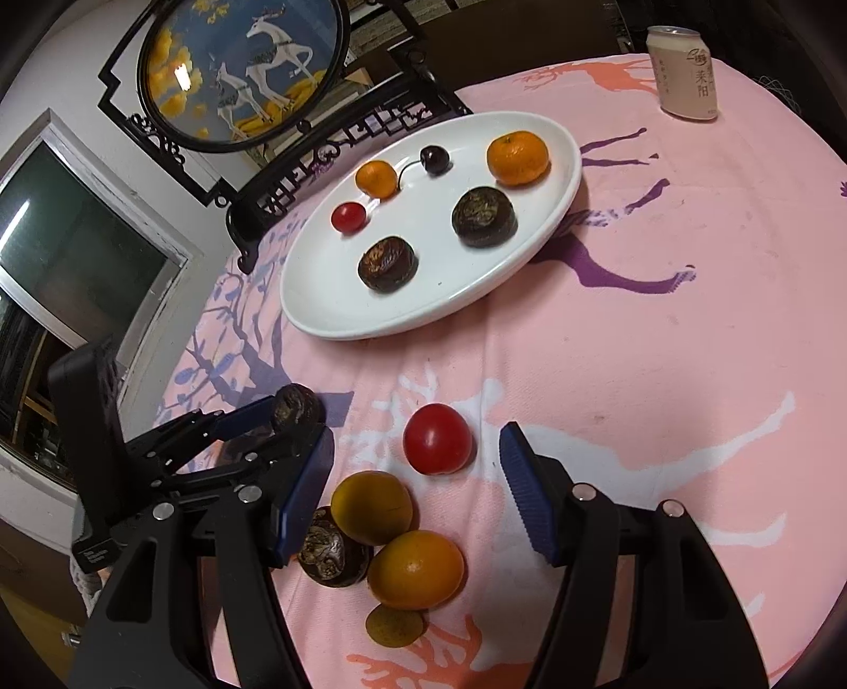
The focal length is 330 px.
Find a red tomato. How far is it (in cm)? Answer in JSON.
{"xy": [438, 438], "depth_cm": 13.0}
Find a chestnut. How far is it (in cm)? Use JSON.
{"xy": [331, 551], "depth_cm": 12.9}
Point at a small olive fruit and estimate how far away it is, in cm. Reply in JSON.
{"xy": [396, 625], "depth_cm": 9.9}
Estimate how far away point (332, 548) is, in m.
0.130
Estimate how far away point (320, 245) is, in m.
0.294
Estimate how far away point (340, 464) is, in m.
0.178
